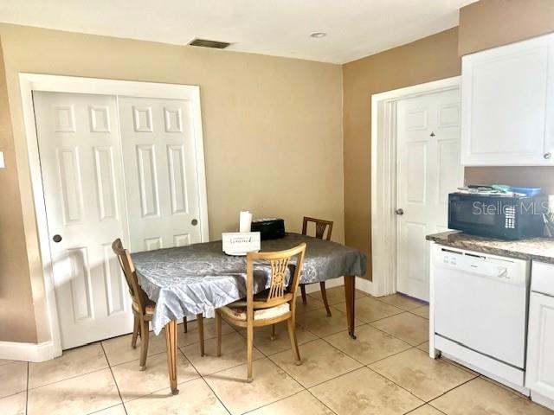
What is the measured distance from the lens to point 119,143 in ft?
10.3

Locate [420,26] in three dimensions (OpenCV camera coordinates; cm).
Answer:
(110, -140, 300)

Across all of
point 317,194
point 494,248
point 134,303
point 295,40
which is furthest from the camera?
point 317,194

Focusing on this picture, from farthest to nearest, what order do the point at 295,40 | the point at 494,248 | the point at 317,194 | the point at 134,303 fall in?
the point at 317,194 → the point at 295,40 → the point at 134,303 → the point at 494,248

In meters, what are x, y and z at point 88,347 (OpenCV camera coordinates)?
(-1.49, 1.11, 3.09)

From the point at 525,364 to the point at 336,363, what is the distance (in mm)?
1134

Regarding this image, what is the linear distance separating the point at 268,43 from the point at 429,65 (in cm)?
137

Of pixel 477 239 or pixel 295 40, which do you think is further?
pixel 295 40

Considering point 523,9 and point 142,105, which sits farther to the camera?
point 142,105

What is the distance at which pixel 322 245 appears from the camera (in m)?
3.17

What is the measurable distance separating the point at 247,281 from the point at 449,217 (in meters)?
1.47

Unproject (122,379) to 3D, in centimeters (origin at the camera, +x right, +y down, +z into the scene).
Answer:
(-103, 115, 260)

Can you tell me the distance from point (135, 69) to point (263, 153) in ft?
4.40

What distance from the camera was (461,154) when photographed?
2.72 m

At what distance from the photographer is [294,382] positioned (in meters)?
2.50

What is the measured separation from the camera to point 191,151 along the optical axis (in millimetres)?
3434

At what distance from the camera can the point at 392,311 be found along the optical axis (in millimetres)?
3607

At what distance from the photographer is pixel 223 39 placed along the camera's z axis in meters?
3.18

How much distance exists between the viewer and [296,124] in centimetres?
396

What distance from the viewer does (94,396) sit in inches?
95.6

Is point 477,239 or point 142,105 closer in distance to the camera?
point 477,239

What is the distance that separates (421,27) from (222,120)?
181cm

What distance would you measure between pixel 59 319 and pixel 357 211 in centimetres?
290
